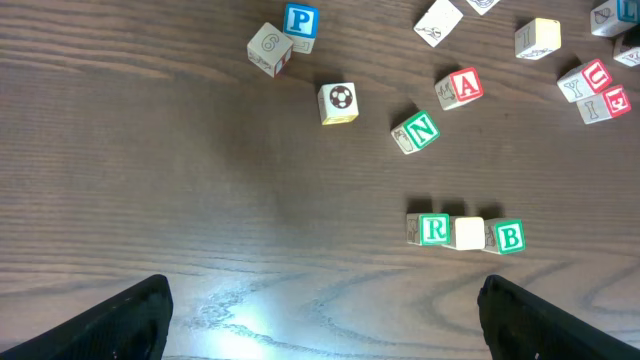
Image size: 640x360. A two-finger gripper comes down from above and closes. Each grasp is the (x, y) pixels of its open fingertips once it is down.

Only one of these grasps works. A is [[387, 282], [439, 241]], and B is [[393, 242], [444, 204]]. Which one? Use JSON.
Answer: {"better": "B", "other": "finger_hits_object"}

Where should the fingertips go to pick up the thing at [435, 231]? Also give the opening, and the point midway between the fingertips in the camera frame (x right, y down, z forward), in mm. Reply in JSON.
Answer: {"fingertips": [[419, 252], [426, 203]], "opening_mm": 50, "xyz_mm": [100, 47, 324]}

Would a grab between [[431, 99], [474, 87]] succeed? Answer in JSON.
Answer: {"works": true}

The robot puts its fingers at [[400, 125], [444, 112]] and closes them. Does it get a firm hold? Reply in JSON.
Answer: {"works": false, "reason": "finger_hits_object"}

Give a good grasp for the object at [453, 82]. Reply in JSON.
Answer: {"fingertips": [[450, 65], [456, 122]]}

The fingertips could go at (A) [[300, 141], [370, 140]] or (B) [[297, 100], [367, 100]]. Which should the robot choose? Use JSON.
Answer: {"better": "B", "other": "misses"}

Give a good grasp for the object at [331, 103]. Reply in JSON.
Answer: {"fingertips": [[307, 110], [360, 105]]}

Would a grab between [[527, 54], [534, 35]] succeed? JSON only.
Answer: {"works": false, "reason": "too_narrow"}

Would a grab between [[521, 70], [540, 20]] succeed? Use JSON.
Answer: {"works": true}

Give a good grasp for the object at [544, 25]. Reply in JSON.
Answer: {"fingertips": [[497, 34], [560, 55]]}

